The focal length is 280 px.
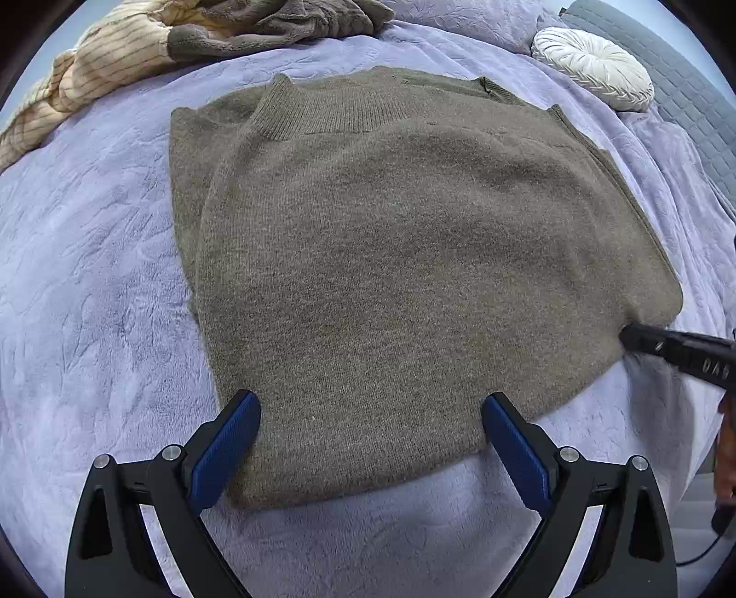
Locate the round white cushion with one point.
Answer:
(594, 66)

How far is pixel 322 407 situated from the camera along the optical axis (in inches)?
3.96

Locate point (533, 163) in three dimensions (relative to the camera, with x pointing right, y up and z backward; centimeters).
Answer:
(11.0, 10.0, -15.0)

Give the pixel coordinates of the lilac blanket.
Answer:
(92, 285)

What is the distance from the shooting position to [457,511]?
96mm

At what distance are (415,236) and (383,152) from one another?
0.054 m

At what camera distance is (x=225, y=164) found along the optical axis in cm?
12.8

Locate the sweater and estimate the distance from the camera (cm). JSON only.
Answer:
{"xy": [404, 277], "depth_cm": 12.0}

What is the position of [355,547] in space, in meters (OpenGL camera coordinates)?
(-0.006, -0.095, -0.085)

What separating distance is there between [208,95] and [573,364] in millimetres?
328

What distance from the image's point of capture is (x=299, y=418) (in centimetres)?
9.8

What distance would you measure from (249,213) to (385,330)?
0.274 feet

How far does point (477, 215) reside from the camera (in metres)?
0.132

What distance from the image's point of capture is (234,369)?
100mm

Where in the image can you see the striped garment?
(92, 78)

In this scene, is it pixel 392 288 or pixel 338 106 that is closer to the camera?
pixel 392 288

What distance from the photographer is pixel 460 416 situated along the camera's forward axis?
0.343 feet

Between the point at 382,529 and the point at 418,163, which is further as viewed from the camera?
the point at 418,163

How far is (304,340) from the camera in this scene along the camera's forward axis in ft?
0.353

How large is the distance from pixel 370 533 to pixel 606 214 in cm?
27.8
